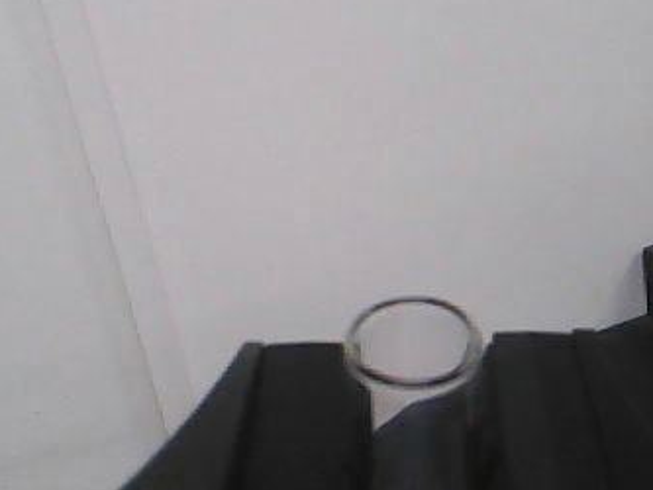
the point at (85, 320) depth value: 0.749m
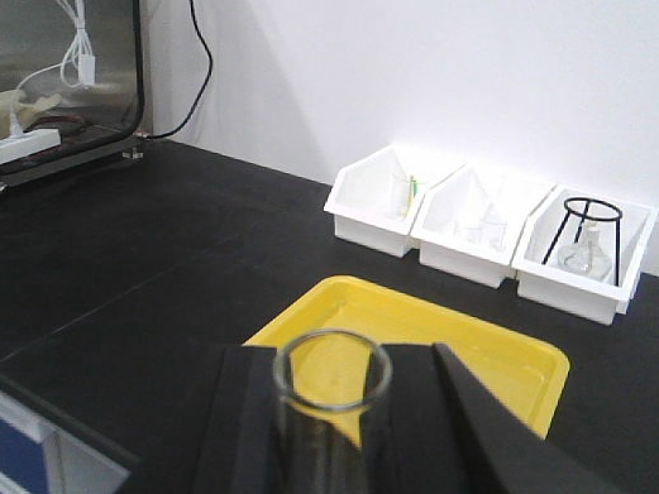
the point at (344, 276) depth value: 0.883m
